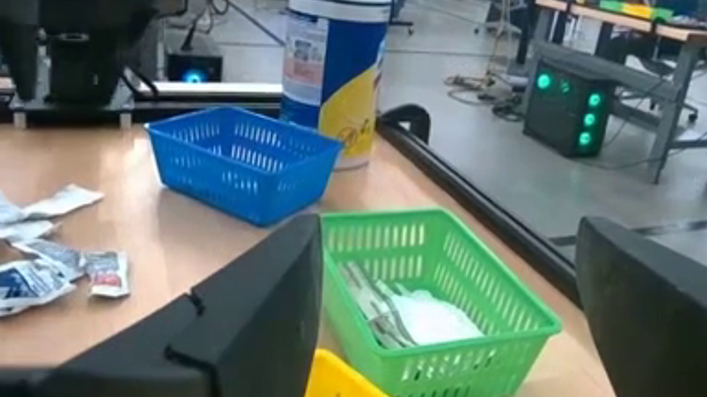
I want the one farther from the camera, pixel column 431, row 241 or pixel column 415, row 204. pixel column 415, row 204
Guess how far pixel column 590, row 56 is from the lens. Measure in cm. 297.9 centimeters
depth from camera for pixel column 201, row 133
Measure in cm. 63.4 centimeters
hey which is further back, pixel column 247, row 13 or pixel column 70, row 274 pixel column 247, row 13
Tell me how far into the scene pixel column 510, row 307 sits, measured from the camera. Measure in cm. 38.1 centimeters
